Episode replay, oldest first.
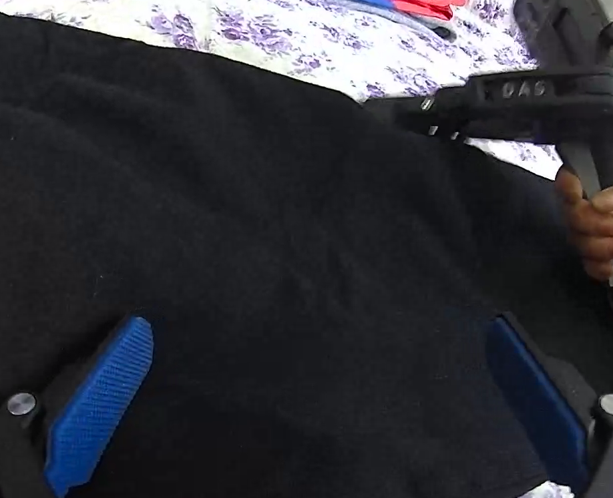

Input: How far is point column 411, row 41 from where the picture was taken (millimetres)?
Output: Estimated at 421 mm.
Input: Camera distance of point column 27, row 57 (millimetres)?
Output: That's 124 mm.
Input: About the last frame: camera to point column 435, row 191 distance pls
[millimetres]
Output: The camera is 196 mm from point column 435, row 191.
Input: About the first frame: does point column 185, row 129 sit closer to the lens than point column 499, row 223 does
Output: yep
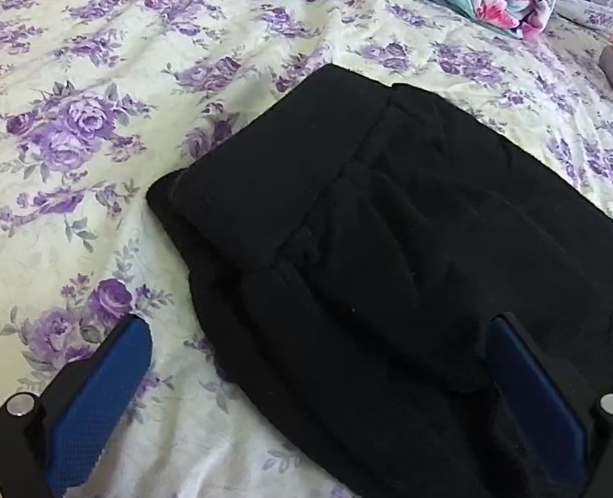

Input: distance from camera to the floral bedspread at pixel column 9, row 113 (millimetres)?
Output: Looks like 155 mm.
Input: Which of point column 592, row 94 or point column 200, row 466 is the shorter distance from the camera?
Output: The closer one is point column 200, row 466.
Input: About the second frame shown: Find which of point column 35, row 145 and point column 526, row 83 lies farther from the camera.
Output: Point column 526, row 83 is the farther one.
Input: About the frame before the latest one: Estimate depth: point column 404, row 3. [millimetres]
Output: The camera is 447 mm from point column 404, row 3.
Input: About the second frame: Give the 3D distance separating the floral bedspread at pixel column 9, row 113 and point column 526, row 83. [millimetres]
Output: It comes to 378 mm.
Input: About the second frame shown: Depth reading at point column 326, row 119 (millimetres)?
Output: I'd say 155 mm.
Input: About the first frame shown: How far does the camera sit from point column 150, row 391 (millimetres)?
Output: That's 108 mm.
